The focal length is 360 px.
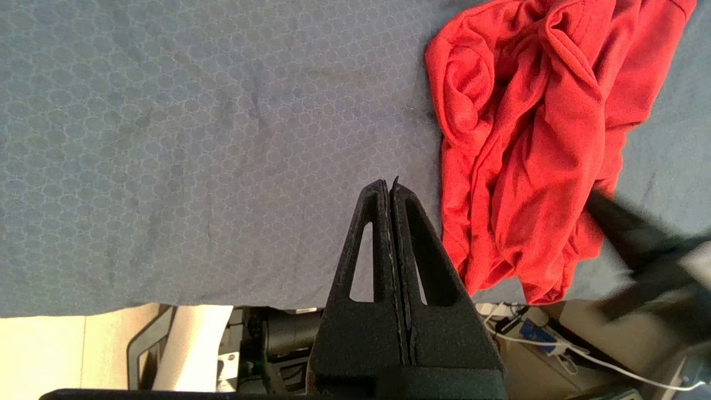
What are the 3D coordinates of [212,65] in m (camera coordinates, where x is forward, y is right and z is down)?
(0.183, -0.073, -0.071)

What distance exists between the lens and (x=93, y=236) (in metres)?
0.19

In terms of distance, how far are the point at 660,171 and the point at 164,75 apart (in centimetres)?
54.4

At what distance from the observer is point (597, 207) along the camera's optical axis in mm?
286

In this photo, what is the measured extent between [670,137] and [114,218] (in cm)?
57.1

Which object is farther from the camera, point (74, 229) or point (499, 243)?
point (499, 243)

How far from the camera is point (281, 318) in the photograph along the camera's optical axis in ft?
2.48

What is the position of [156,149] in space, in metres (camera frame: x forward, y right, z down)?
(0.184, -0.102, -0.028)

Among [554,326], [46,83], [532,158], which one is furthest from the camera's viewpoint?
[554,326]

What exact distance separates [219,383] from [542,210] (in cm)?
68.5

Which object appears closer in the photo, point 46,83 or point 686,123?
point 46,83

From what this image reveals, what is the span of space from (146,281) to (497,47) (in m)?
0.28

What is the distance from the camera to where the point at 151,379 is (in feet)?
2.07

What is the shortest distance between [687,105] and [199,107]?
535 mm

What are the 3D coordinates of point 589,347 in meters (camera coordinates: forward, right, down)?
(1.251, 0.817, 0.498)

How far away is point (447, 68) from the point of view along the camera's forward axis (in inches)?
9.15

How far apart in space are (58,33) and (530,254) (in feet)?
0.98

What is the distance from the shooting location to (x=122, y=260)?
203 mm

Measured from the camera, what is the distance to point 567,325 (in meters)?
1.34

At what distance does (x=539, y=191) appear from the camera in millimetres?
256

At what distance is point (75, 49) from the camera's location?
15.4 centimetres

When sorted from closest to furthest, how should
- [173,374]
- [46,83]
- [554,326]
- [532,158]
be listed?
[46,83] < [532,158] < [173,374] < [554,326]
